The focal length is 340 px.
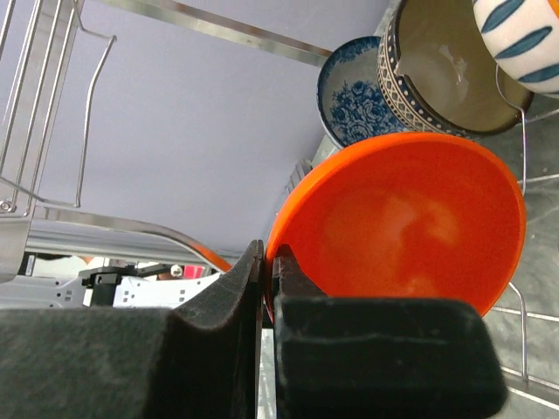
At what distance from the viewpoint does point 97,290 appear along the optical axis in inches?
20.83

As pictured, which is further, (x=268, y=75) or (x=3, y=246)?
(x=268, y=75)

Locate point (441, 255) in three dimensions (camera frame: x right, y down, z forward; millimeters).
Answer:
(76, 24, 167)

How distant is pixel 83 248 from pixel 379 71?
70.6cm

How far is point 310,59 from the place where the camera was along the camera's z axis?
0.356 meters

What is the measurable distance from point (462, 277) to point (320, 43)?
1.546 ft

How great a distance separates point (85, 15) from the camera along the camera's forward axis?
0.461 meters

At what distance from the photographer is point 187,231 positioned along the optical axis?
770mm

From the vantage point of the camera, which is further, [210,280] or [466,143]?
[210,280]

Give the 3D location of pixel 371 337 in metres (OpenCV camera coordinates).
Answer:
(0.008, 0.012, 0.031)

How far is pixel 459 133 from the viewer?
0.215 m

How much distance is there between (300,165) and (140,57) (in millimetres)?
334

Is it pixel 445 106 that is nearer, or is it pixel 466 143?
pixel 466 143

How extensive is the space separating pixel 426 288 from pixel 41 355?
0.557 ft

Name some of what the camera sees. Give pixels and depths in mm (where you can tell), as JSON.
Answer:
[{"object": "striped cup", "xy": [520, 35], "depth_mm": 153}, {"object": "tan-inside bowl", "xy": [445, 70]}, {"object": "blue-and-white bowl", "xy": [354, 92], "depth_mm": 337}]

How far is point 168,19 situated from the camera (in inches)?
14.25

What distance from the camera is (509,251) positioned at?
0.151 m

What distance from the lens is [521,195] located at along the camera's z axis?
0.139 m
